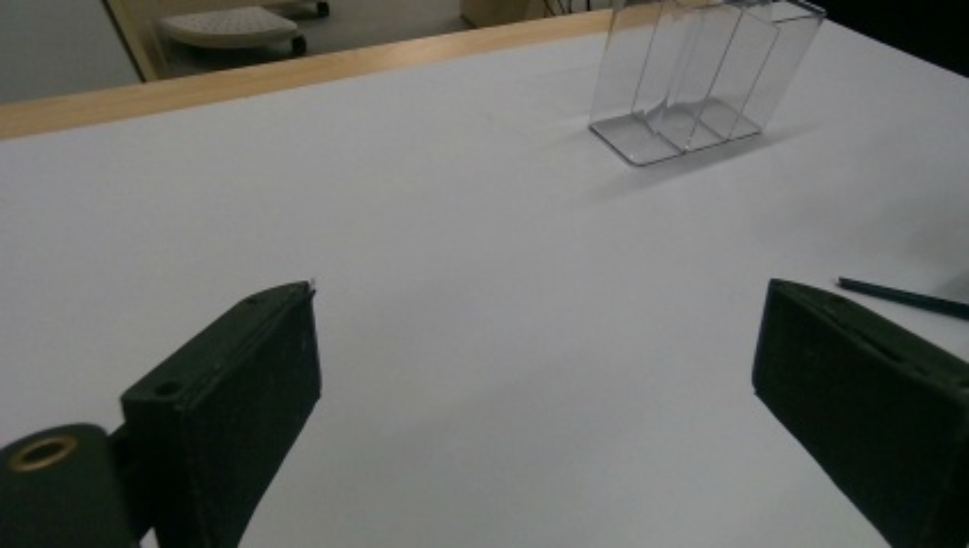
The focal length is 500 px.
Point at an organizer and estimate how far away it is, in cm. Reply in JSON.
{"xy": [700, 58], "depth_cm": 27.6}
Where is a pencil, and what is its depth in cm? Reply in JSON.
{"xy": [947, 307], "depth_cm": 25.1}
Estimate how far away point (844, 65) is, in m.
0.459
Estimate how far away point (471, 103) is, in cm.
36.6
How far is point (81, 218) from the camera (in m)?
0.262
